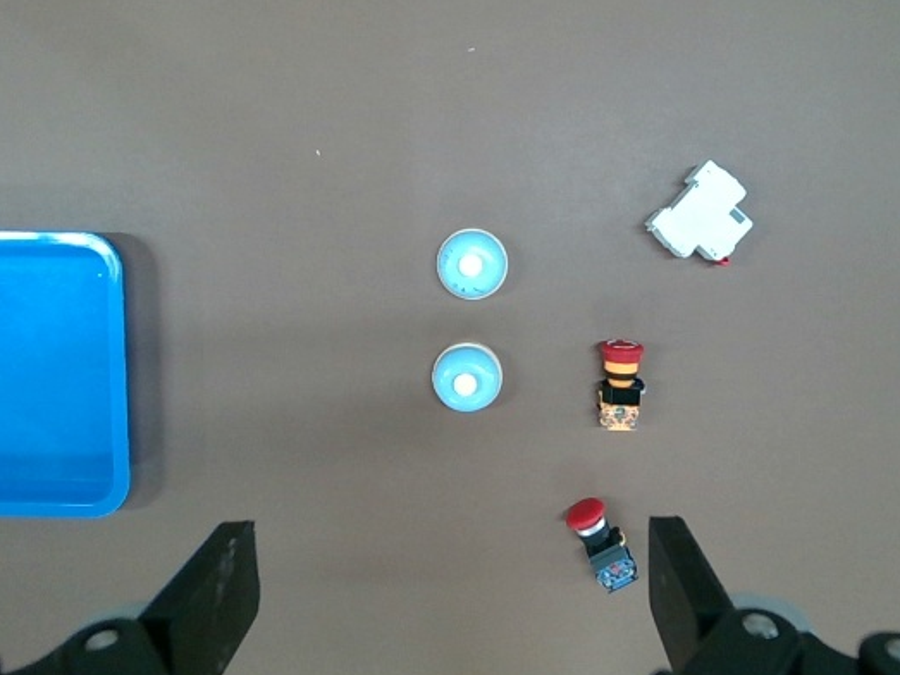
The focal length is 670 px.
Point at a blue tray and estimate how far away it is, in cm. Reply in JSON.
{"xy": [35, 415], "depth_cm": 63.0}
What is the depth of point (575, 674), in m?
0.64
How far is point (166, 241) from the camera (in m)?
0.62
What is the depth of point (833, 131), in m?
0.59
